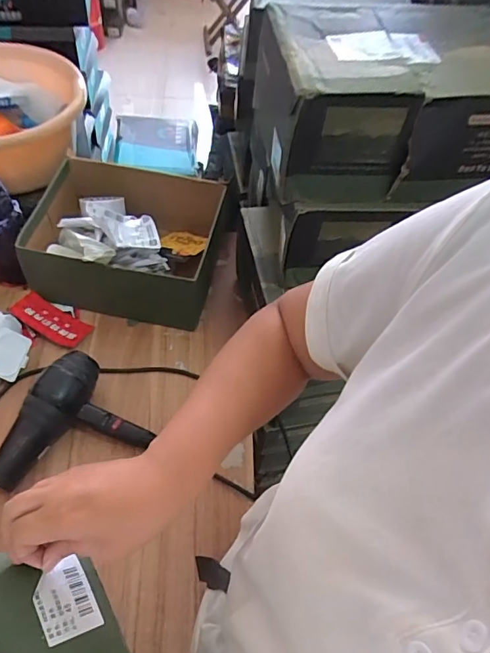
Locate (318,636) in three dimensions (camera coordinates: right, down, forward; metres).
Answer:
(0.039, 0.162, 0.212)

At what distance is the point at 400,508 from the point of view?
8.41 inches

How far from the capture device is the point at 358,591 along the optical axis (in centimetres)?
20.7

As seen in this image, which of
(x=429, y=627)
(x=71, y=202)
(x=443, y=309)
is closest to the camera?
(x=429, y=627)

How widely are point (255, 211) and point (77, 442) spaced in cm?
50.7

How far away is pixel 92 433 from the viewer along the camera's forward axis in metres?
0.715

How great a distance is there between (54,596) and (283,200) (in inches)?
21.32

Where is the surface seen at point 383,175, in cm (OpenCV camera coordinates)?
(17.2, -17.6, 65.7)

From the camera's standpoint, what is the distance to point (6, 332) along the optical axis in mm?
775

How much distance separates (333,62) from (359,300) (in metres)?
0.423

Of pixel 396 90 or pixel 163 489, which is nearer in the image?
pixel 163 489

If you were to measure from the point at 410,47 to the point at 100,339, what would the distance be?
2.036 ft

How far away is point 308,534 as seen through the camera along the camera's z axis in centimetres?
24.2

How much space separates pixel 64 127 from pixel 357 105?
77.7 cm

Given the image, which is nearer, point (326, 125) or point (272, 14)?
point (326, 125)

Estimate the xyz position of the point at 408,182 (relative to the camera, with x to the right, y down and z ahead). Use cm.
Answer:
(20.4, -16.8, 65.7)

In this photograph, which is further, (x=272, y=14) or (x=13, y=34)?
(x=13, y=34)

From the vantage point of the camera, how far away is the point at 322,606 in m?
0.217

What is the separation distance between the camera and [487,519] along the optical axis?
0.182m

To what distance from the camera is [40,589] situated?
29.6 centimetres

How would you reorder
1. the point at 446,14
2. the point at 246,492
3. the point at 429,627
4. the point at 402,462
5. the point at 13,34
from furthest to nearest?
the point at 13,34
the point at 446,14
the point at 246,492
the point at 402,462
the point at 429,627

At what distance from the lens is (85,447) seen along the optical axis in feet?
2.331

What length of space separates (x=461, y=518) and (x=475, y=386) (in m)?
0.061
